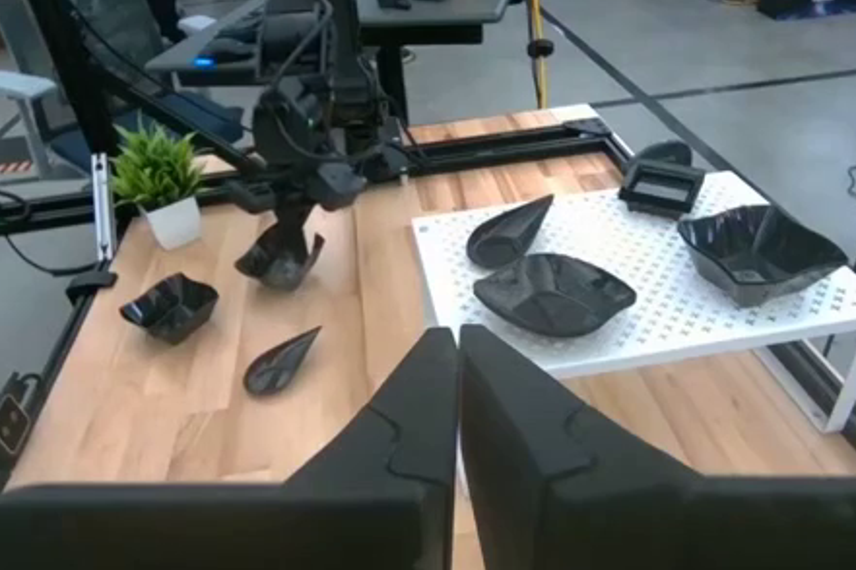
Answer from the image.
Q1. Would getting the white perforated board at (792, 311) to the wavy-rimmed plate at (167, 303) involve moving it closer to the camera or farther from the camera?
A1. Farther.

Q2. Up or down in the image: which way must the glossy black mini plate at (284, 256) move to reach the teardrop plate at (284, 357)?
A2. Down.

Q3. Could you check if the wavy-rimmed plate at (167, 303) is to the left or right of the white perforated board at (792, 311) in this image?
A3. Left.

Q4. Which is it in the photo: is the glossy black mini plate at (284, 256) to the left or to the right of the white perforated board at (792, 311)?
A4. Left.

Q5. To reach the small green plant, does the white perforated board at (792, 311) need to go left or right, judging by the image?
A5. Left.

